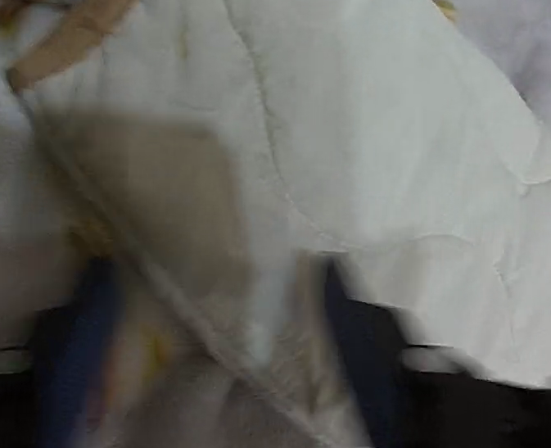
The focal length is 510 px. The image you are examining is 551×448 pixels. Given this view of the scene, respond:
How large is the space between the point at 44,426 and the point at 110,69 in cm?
8.8

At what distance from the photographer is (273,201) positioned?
14.4cm

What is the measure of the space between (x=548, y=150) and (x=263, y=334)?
16.5 cm

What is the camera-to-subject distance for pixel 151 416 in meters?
0.120

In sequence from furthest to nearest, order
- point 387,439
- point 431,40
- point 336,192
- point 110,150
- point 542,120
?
point 542,120
point 431,40
point 336,192
point 110,150
point 387,439

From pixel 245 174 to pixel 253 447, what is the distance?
0.076 m

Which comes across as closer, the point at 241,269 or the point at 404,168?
the point at 241,269

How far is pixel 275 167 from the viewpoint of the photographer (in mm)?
143

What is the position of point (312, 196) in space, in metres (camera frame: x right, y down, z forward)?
(0.011, -0.008, 0.152)

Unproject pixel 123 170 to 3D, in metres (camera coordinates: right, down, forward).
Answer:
(-0.037, -0.013, 0.120)

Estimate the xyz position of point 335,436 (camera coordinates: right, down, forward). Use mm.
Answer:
(18, 62, 136)

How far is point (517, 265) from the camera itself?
0.615 feet

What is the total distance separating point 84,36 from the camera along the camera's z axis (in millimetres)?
115

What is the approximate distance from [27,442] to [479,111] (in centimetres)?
19.0

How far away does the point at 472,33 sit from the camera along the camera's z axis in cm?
19.4

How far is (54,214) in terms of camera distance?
111mm

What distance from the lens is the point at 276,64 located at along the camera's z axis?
0.141m

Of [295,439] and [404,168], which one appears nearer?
[295,439]

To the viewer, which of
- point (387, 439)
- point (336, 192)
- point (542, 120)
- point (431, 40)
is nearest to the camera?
point (387, 439)

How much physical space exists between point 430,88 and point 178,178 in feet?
0.344

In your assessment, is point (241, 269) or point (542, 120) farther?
point (542, 120)

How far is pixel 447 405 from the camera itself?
0.074 metres

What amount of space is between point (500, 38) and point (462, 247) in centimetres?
10.0
